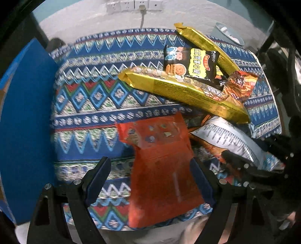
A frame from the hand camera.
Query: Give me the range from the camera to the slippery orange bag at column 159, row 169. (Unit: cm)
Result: Around 11 cm.
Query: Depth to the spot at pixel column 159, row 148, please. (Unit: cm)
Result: Around 12 cm.
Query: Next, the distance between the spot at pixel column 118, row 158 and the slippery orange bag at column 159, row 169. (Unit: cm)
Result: Around 7 cm.
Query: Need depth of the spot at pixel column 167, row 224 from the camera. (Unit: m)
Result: Around 0.12 m.
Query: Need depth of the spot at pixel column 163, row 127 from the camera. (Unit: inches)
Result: Around 6 in.
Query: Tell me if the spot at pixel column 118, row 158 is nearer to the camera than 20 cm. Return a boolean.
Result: True
